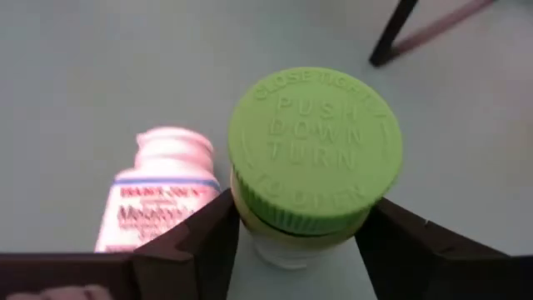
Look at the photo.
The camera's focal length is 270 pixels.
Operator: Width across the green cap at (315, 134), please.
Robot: My estimate is 4.3 centimeters.
